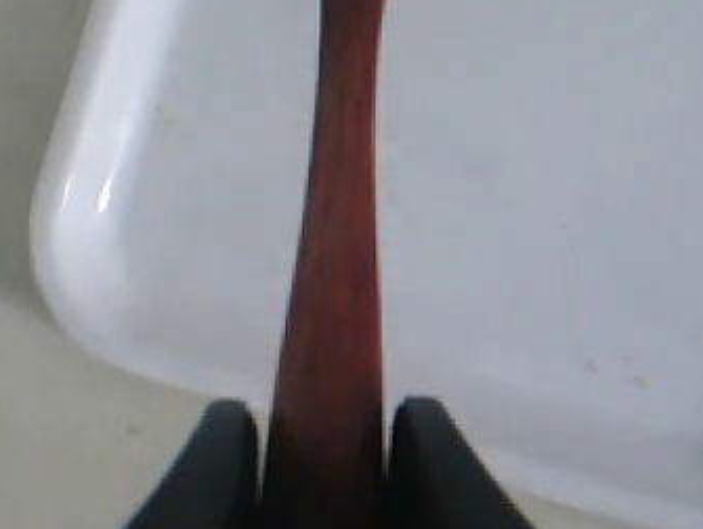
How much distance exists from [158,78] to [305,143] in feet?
0.122

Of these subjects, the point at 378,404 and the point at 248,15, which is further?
the point at 248,15

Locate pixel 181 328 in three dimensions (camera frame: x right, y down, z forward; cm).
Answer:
(-3.9, 1.4, 23.5)

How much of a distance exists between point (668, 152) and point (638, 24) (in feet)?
0.103

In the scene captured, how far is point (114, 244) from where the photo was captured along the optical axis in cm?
23.4

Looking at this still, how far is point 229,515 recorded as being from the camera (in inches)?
3.57

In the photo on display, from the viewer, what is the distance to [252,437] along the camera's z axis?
105mm

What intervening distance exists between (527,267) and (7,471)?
0.421 ft

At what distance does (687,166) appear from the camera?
0.813ft

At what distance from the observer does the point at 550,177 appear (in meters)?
0.245

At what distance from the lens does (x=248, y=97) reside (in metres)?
0.239

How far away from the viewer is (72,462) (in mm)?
238

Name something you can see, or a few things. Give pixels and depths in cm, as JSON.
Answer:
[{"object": "wooden spoon", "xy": [343, 57], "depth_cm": 10.9}, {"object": "flat white rectangular tray", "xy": [645, 120], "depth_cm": 24.7}]

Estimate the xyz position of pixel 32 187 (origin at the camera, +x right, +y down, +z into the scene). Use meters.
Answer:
(-0.074, -0.018, 0.237)

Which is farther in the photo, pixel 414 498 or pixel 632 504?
pixel 632 504

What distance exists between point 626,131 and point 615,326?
0.046m

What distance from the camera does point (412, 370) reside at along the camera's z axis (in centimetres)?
24.1

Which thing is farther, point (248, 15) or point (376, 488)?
point (248, 15)
